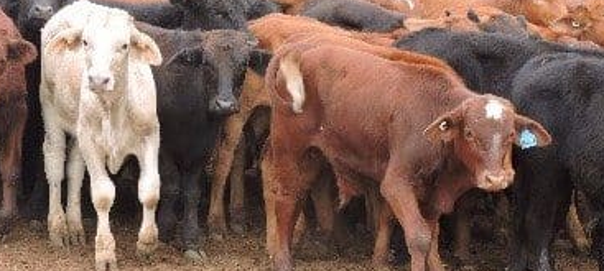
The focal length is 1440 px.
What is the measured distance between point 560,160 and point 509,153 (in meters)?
0.73

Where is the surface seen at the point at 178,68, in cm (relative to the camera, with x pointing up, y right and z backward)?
(39, -71, -824)

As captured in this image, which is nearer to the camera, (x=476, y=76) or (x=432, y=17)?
(x=476, y=76)

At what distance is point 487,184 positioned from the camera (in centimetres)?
644

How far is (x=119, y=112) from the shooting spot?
7902 millimetres

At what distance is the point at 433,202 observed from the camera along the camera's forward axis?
23.1ft

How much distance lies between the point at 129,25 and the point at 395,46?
1.66 metres

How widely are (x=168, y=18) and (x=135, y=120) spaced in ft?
5.44

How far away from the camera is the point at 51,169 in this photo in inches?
329

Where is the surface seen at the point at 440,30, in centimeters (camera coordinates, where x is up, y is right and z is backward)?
(62, 81, -842)

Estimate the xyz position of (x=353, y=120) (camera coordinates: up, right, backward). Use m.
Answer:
(0.07, 0.25, -7.20)

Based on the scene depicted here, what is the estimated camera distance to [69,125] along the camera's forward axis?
27.3ft

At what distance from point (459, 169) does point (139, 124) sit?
6.39ft

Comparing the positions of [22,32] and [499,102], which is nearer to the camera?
[499,102]

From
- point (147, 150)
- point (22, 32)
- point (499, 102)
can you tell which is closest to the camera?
point (499, 102)

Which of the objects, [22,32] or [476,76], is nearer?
[476,76]

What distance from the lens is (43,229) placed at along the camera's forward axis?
8.59 metres

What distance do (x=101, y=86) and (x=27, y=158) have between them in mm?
1935

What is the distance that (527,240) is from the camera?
754cm

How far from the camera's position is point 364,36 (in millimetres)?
8892

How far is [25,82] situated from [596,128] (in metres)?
3.39

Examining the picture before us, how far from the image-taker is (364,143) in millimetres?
7181

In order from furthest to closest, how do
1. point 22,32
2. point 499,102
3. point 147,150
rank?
point 22,32
point 147,150
point 499,102
